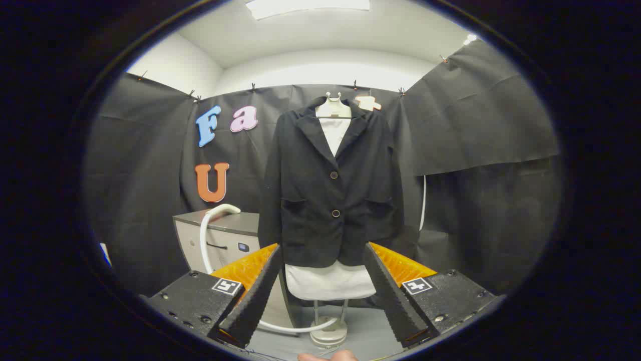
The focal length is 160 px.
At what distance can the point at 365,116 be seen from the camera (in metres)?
0.547

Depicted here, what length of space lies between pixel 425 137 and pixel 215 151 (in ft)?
4.529

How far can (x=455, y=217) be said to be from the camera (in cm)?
64.3

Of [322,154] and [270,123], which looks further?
[270,123]

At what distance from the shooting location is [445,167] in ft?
2.171

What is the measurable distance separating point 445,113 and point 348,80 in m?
0.918

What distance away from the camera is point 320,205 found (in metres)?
0.471

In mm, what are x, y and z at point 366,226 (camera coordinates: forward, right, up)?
(466, 126, -158)

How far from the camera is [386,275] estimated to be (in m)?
0.087

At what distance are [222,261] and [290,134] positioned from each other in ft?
2.023

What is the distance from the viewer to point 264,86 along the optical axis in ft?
3.424

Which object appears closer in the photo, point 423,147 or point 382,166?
point 382,166

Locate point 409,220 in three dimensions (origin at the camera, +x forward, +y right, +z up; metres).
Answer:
(0.922, 0.554, -0.292)

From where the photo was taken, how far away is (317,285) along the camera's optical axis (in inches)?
15.58

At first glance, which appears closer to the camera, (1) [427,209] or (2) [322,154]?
(2) [322,154]

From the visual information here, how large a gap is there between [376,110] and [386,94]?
0.243 meters

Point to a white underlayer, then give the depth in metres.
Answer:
[330, 281], 0.404 metres

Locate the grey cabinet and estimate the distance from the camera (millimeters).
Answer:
[225,233], 464 millimeters

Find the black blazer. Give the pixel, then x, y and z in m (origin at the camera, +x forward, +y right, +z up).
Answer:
(331, 185), at (0.487, 0.020, -0.014)

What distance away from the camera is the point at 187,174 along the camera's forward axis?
0.866 metres
